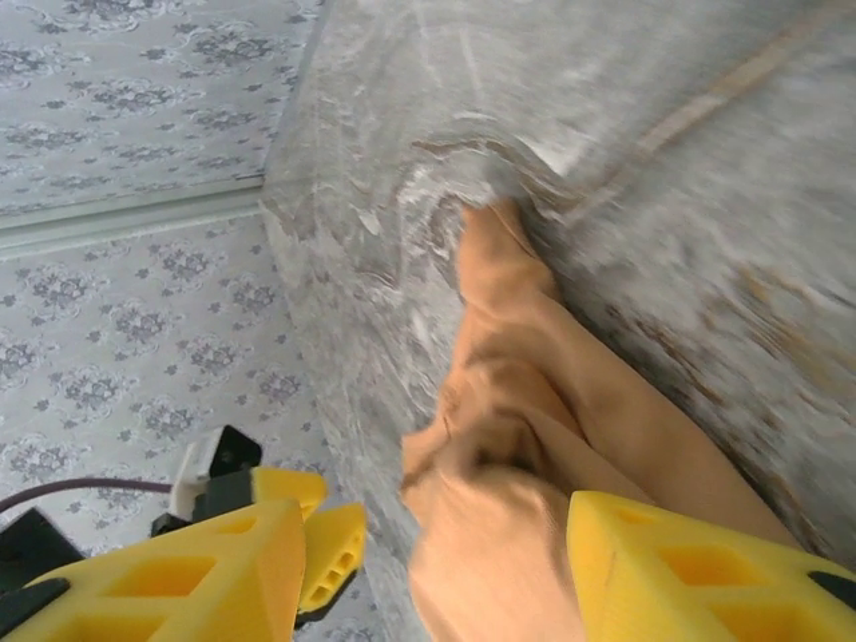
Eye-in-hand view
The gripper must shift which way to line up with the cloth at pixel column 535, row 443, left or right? Right.
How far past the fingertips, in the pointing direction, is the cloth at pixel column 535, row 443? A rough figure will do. 4 centimetres.
